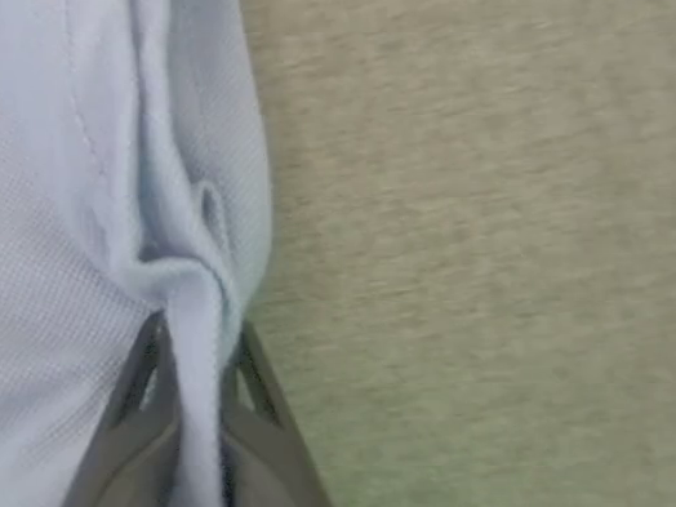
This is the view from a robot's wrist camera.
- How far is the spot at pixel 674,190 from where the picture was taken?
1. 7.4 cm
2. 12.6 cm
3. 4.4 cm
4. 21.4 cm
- 2. 12.6 cm
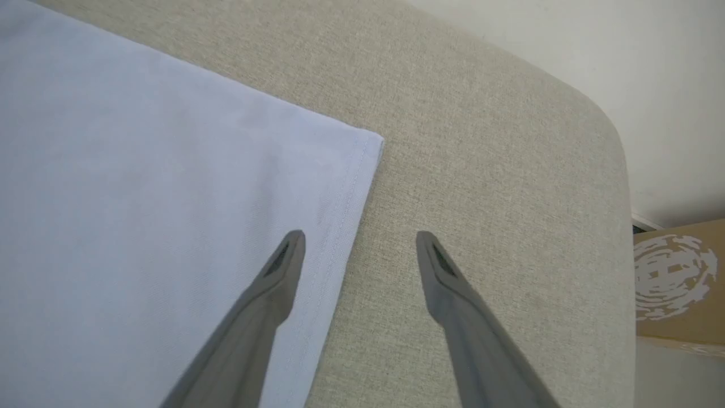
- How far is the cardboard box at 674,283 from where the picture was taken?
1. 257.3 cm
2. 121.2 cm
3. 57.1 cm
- 3. 57.1 cm
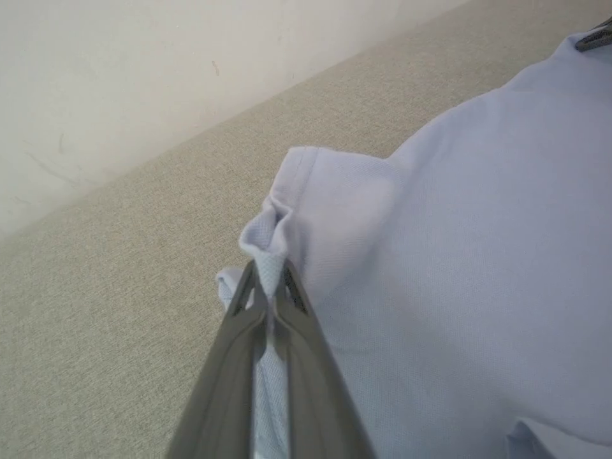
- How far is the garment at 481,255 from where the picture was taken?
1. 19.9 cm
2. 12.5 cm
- 1. 19.9 cm
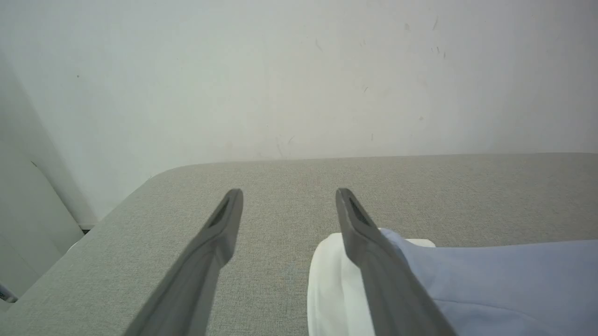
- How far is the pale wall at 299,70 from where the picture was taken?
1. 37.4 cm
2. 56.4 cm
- 2. 56.4 cm
